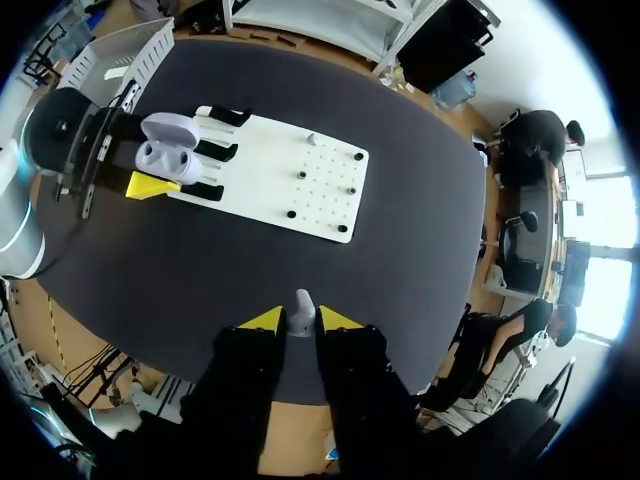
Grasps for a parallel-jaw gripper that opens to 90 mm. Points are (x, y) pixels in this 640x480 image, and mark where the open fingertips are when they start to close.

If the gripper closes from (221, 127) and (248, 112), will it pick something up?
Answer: No

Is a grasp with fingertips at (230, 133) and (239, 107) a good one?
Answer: Yes

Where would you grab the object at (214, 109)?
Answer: [[223, 131], [234, 107]]

